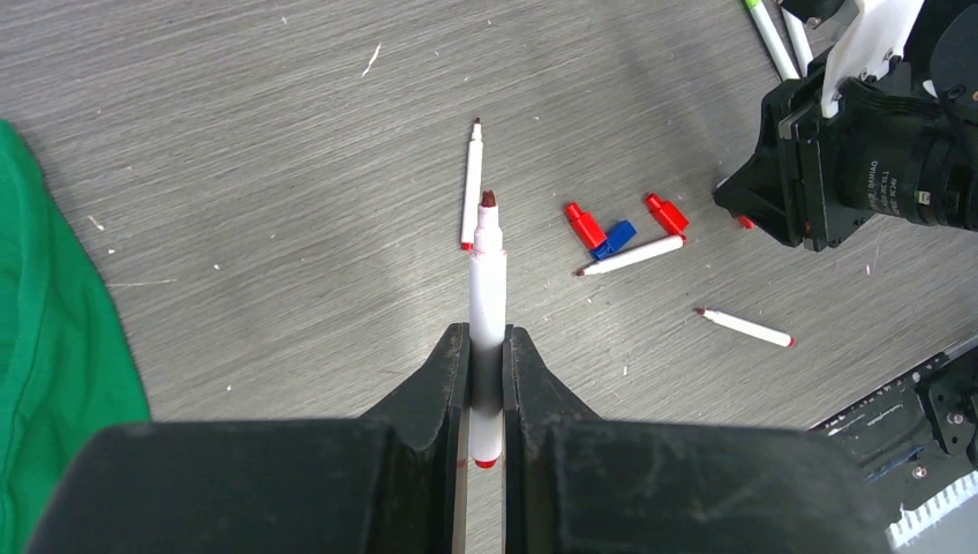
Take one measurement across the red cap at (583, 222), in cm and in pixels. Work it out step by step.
True size ~ 3.3 cm
Edge pixels: (570, 204), (599, 245)
Apparent size = sqrt((599 - 570)**2 + (245 - 204)**2) = 50 px
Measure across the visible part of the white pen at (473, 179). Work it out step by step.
True size ~ 8.6 cm
Edge pixels: (466, 250), (479, 119)
Apparent size = sqrt((479 - 466)**2 + (250 - 119)**2) = 132 px
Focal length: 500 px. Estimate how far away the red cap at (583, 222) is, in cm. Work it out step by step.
Depth = focal length * true size / apparent size = 500 * 3.3 / 50 = 33.0 cm
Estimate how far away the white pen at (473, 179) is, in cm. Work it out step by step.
Depth = focal length * true size / apparent size = 500 * 8.6 / 132 = 32.6 cm
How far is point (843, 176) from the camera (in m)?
0.256
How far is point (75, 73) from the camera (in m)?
0.276
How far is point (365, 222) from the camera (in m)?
0.314
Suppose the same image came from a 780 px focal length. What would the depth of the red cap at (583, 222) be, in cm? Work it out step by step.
Depth = focal length * true size / apparent size = 780 * 3.3 / 50 = 51.5 cm
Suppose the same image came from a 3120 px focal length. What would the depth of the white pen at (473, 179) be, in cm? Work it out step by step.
Depth = focal length * true size / apparent size = 3120 * 8.6 / 132 = 203.3 cm
